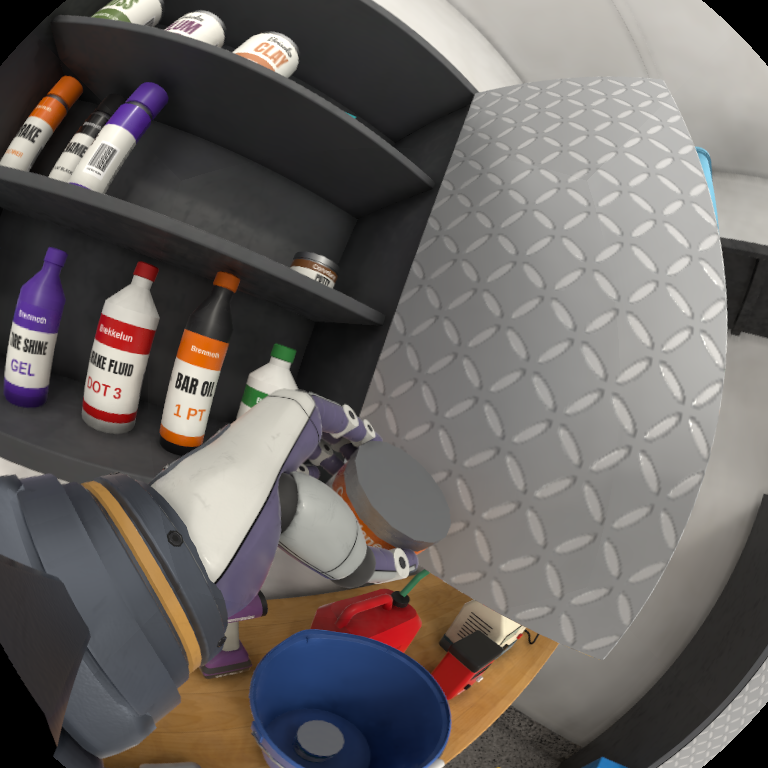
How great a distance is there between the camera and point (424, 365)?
308 mm

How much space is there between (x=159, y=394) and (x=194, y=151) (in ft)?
1.448

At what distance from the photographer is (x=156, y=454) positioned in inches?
10.64

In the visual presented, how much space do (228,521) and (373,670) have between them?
1.796 ft

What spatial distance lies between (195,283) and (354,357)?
12.10 inches

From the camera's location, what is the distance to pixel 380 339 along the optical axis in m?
0.394

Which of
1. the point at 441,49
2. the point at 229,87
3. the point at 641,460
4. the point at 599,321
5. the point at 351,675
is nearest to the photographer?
the point at 641,460

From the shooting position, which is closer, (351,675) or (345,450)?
(345,450)

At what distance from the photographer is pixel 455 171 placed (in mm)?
340

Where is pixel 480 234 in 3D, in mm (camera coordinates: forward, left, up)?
(296, -108, 167)

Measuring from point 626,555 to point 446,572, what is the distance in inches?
6.35

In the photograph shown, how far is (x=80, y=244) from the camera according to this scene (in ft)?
0.889

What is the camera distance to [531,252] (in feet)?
0.831

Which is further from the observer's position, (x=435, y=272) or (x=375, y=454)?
(x=435, y=272)

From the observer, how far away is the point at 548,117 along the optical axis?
0.254 metres

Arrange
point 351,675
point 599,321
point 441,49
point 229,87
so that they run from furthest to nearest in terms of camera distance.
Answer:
point 441,49 > point 351,675 > point 229,87 > point 599,321

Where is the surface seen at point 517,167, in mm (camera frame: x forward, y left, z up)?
(277, -164, 267)

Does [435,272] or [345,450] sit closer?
[345,450]

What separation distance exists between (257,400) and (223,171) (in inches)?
16.77

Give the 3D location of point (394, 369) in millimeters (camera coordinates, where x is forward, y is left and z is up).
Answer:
(333, -12, 16)

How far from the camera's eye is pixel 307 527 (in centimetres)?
8.7

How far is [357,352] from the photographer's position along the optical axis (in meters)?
0.428

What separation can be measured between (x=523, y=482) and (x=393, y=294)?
0.290m
